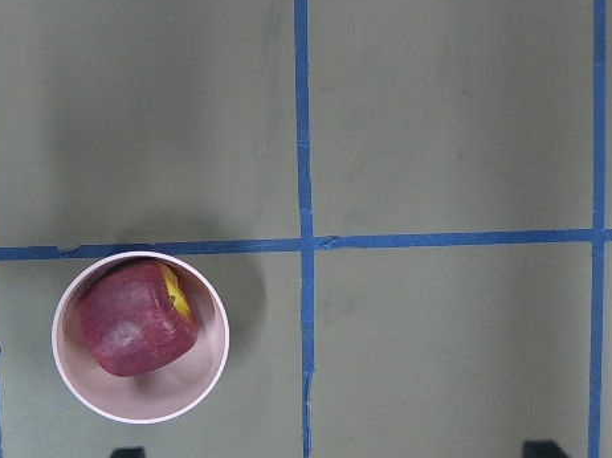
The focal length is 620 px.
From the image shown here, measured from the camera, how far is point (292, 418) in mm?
486

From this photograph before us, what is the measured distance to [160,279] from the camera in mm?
415

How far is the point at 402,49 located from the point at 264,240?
0.181m

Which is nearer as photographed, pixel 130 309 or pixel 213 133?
pixel 130 309

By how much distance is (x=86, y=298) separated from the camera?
0.418 metres

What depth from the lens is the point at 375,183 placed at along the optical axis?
0.481m

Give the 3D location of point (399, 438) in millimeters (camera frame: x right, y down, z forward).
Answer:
(75, 169, 495)

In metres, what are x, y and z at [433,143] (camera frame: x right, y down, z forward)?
(0.099, -0.066, 0.484)

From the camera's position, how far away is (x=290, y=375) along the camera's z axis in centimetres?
48.4

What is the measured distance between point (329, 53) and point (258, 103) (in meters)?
0.066

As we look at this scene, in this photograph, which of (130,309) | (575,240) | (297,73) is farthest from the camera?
(575,240)

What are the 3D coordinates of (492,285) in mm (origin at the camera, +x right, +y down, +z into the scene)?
(148, 45, 495)

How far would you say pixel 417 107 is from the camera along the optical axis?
1.578ft

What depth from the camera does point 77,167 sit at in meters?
0.457

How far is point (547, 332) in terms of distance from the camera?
0.502m

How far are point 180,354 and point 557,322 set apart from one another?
300 millimetres

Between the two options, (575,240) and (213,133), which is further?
(575,240)

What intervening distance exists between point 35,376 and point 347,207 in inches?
10.80

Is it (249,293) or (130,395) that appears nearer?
(130,395)

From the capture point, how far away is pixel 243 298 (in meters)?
0.477

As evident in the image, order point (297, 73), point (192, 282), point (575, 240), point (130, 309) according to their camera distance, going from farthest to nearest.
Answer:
point (575, 240), point (297, 73), point (192, 282), point (130, 309)

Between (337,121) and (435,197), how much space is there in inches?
3.84

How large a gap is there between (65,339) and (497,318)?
32.8 cm
